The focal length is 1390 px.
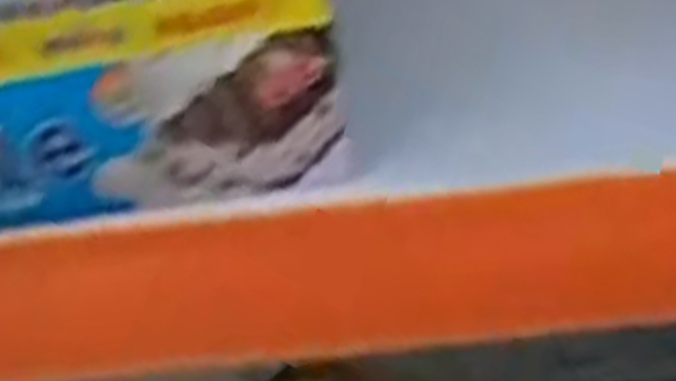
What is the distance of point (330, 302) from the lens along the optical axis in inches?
14.29

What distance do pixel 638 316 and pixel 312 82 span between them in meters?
0.110

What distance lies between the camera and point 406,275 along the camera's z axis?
0.357 metres

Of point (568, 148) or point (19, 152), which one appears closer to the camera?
point (19, 152)

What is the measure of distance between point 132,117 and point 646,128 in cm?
36.6

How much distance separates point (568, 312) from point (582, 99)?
0.921 ft

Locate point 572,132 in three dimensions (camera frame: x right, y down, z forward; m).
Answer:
(0.113, -0.028, 0.674)

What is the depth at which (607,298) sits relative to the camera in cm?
37.2

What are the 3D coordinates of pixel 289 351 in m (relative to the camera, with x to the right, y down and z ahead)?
(-0.013, 0.043, 0.376)

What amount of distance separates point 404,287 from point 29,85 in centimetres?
10.8

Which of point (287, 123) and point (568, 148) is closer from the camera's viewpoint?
point (287, 123)

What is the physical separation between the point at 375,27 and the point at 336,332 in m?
0.295

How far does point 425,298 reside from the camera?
1.189ft

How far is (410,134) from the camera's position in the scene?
0.702m

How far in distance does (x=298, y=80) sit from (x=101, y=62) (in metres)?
0.051

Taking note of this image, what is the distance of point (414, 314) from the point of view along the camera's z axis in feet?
1.204

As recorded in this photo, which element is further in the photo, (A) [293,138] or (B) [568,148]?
(B) [568,148]

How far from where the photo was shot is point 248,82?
356 mm

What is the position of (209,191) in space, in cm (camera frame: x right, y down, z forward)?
(-3.5, 0.0, 37.4)

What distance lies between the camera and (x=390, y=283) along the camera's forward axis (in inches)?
14.11

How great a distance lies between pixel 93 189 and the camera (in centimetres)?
36.9
